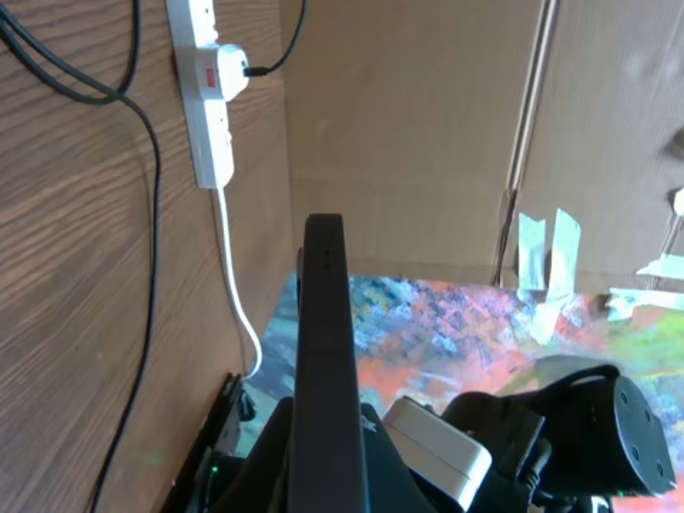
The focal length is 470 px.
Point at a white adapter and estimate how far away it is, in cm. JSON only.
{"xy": [213, 63], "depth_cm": 43.5}
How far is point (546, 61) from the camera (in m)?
0.753
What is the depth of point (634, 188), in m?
0.825
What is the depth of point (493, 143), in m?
0.828
